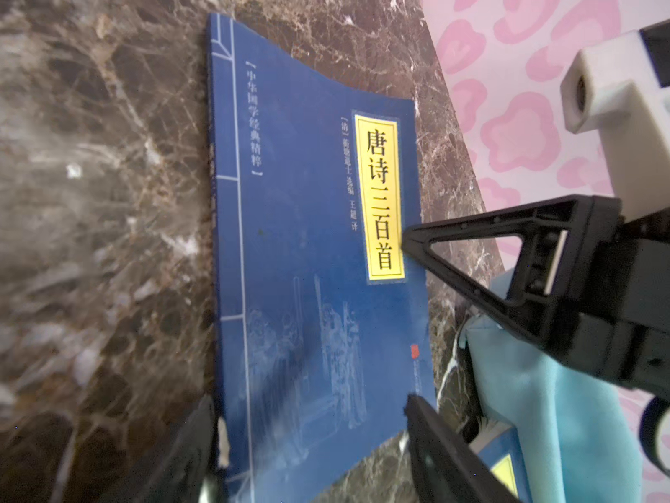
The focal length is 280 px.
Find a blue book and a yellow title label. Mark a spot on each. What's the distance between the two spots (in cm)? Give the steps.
Blue book: pixel (323, 353), depth: about 12.6 cm
Yellow title label: pixel (377, 131), depth: about 17.5 cm
Difference across the image: about 11.8 cm
Depth difference = 17.5 - 12.6 = 4.9 cm
Straight-line distance = sqrt(difference across the image^2 + depth difference^2) = sqrt(11.8^2 + 4.9^2) = 12.8 cm
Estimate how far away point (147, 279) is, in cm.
9.4
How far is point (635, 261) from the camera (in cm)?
10.4
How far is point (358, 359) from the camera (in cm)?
13.8
